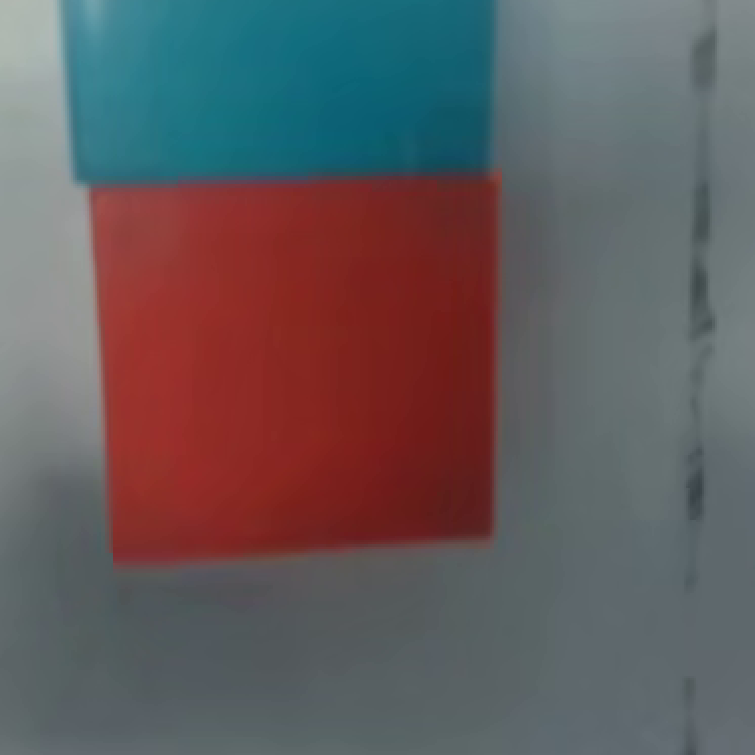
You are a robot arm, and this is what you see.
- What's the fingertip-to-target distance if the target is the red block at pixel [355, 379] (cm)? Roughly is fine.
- 2 cm
